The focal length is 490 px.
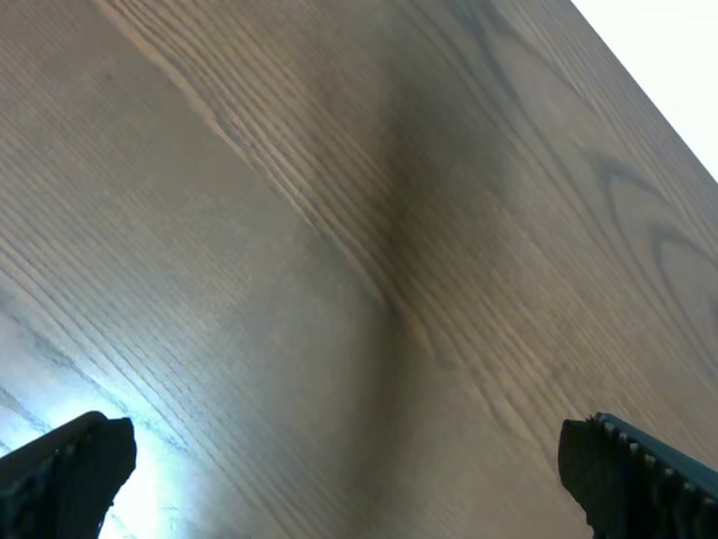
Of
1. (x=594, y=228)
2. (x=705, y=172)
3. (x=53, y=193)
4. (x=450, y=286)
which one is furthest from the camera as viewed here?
(x=705, y=172)

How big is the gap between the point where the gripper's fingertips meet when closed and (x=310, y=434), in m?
0.301

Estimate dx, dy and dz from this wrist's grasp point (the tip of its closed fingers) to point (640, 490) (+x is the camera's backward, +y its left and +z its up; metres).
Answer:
(0.015, -0.049, -0.002)

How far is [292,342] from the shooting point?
1.249 feet

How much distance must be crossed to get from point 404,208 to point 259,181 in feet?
0.404

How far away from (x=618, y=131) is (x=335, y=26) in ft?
0.970

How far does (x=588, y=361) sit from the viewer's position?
0.453 meters

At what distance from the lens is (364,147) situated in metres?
0.411

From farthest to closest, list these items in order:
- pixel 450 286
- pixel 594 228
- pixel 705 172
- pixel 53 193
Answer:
pixel 705 172
pixel 594 228
pixel 450 286
pixel 53 193

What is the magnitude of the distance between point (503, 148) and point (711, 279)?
0.265 meters

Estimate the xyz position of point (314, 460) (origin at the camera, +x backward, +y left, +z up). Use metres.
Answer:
(-0.378, 0.035, -0.149)

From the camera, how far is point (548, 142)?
0.461 meters

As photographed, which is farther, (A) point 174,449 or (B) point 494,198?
(B) point 494,198

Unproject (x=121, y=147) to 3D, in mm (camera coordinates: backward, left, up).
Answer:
(-358, 177, 91)

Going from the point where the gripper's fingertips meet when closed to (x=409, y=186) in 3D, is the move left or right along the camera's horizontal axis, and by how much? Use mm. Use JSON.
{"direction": "right", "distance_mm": 45}

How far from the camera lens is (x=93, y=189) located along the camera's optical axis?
35.0 centimetres

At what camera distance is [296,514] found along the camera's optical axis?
0.371 m

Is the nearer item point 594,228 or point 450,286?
point 450,286

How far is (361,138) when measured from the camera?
0.410m

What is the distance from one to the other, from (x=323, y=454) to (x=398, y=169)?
0.791 ft

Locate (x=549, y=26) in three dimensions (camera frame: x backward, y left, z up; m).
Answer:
(-0.473, -0.185, 0.237)

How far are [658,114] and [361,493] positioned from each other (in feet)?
1.543

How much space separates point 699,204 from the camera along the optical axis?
505mm

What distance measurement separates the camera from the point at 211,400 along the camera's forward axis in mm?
361

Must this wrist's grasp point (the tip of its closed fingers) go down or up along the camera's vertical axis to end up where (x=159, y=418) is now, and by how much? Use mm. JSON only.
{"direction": "down", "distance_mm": 75}

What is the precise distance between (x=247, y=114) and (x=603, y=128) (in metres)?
0.343

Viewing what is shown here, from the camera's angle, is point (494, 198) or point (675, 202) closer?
point (494, 198)
